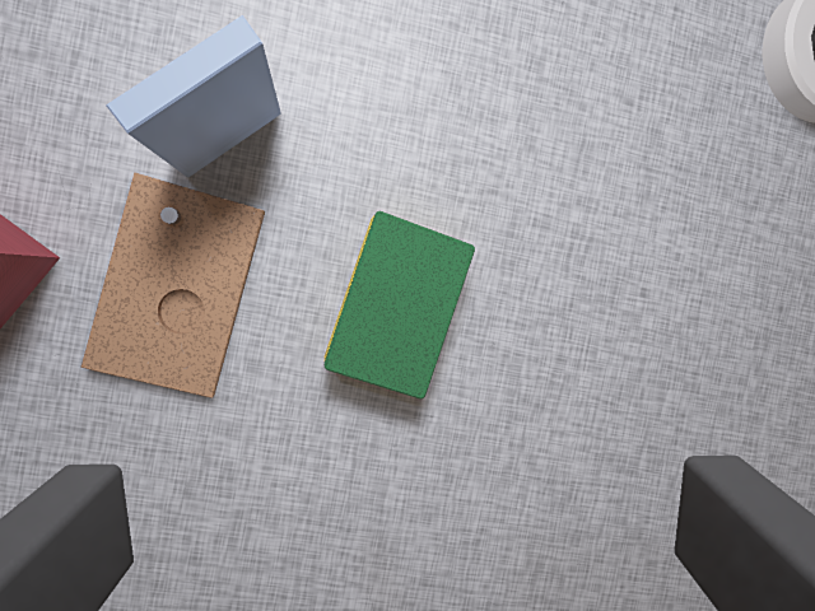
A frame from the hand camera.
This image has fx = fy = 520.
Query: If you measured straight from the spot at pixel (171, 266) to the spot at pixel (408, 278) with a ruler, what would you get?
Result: 12.9 cm
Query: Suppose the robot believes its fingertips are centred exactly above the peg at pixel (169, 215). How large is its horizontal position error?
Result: 12.2 cm
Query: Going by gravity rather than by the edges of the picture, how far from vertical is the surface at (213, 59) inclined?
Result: 90 degrees
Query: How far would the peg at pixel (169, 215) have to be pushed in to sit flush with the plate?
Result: 0.7 cm
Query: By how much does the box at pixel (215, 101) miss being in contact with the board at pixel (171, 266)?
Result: 0.6 cm
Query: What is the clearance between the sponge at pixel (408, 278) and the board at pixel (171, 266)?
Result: 5.4 cm
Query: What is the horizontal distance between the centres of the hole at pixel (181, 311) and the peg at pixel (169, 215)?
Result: 5.2 cm
